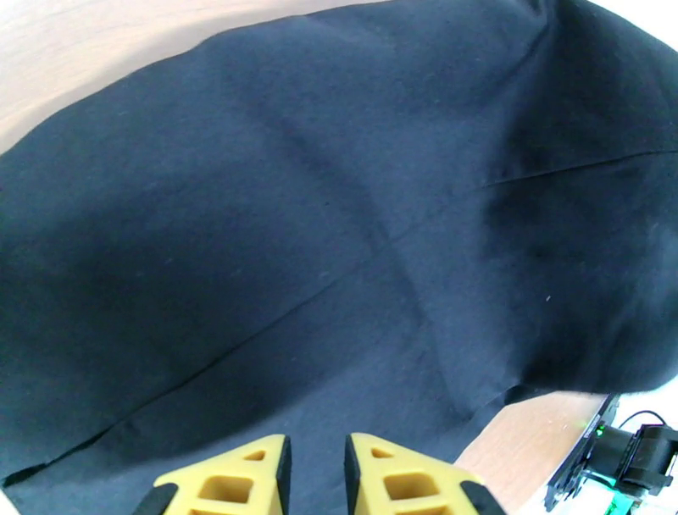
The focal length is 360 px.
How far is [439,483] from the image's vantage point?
64 millimetres

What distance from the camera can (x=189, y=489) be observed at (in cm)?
6.0

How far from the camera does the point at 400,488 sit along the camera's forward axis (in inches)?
2.80

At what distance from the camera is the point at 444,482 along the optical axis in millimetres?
64

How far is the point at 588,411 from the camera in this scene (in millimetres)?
290

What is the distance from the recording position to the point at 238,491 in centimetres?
7.0

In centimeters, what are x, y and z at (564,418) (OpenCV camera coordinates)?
(23.4, 14.6, 25.7)

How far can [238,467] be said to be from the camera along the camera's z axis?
72mm

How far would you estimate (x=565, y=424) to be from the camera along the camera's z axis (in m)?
0.261

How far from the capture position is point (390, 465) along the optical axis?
2.86 inches
